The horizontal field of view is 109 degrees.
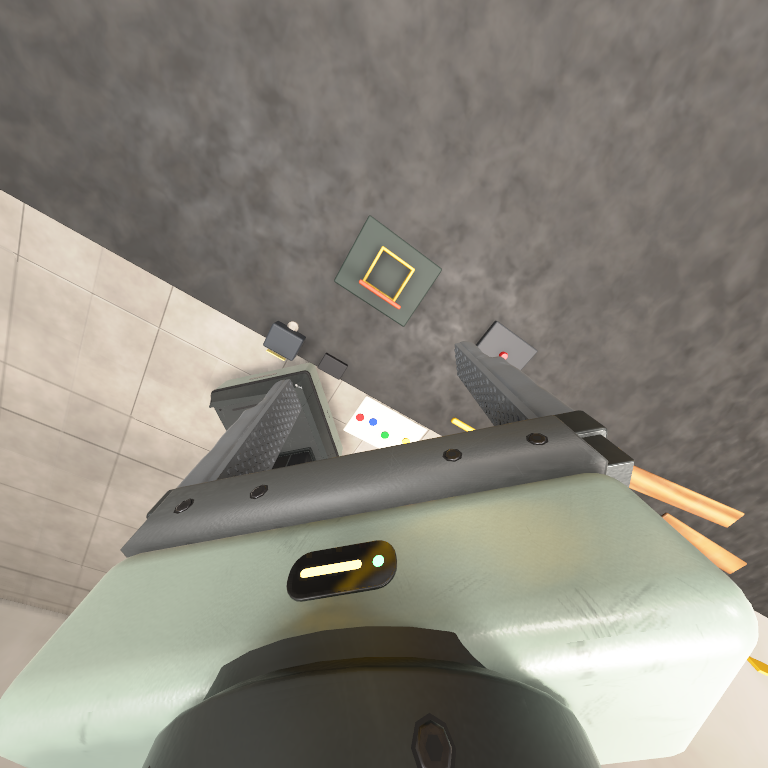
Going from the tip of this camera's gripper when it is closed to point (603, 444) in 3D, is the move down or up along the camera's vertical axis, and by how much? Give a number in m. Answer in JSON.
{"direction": "down", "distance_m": 0.021}

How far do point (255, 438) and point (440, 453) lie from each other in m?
0.10

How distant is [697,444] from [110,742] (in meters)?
1.01

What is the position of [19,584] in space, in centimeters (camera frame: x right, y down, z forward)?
(-279.7, 153.9, 209.1)

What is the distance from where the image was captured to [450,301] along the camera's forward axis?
0.50 metres

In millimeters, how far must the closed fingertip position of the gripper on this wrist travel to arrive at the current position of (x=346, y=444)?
1539

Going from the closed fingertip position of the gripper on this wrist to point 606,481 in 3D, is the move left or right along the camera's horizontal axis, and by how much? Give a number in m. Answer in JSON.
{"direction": "right", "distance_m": 0.048}

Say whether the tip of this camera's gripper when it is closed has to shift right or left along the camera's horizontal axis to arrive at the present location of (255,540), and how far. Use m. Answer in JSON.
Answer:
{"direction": "left", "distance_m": 0.020}

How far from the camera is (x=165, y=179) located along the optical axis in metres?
0.42

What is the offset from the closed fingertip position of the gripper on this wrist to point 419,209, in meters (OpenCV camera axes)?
(0.064, -0.279, 0.258)

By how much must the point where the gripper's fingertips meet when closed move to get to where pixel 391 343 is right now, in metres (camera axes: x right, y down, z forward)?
(0.021, -0.075, 0.346)

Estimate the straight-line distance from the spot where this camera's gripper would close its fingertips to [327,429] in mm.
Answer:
1261

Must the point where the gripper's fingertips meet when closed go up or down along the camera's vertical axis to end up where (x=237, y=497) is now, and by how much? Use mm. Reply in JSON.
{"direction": "down", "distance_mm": 34}

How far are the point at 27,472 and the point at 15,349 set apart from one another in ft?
2.79

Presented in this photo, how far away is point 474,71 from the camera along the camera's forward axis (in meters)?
0.38

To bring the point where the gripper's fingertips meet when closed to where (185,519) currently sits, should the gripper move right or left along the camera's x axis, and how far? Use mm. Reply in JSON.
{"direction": "left", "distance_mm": 43}

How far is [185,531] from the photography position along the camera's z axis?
0.06m

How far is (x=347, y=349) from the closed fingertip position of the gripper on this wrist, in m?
0.36

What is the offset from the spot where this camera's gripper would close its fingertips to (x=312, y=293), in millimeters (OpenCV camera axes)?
(-122, -158, 305)

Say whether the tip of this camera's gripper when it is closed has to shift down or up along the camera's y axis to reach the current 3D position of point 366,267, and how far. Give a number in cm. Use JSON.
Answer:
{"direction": "up", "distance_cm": 19.5}
